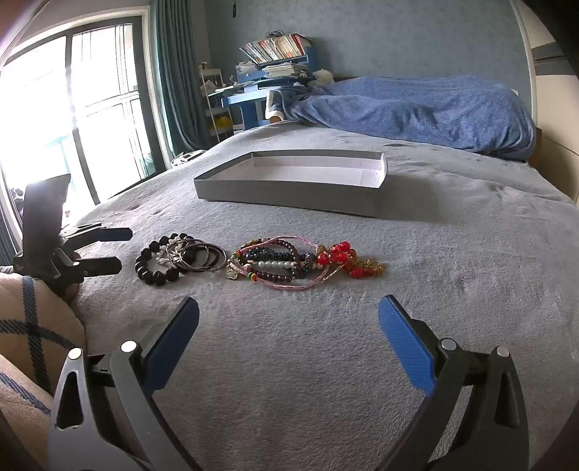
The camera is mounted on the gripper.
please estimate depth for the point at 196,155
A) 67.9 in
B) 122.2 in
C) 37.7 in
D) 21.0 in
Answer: A) 67.9 in
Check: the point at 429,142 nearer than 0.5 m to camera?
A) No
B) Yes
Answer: A) No
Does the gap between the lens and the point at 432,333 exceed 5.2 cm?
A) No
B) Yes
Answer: B) Yes
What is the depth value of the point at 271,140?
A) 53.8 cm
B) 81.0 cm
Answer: B) 81.0 cm
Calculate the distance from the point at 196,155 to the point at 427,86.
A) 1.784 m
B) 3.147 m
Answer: A) 1.784 m
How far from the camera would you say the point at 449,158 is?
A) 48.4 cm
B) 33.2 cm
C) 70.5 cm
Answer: A) 48.4 cm
